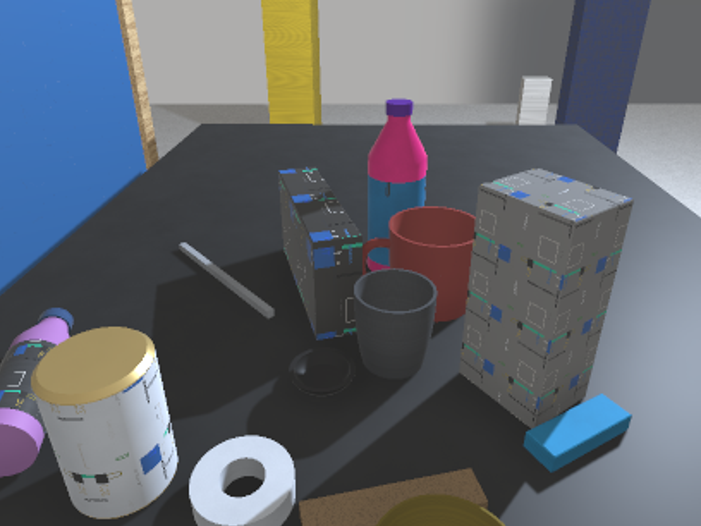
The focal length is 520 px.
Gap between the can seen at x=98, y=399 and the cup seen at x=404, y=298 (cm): 17.0
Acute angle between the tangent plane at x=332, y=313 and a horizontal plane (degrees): 90
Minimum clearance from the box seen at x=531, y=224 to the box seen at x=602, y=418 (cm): 0.7
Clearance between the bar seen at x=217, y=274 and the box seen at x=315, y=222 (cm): 3.5
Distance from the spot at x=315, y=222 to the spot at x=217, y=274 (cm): 18.0
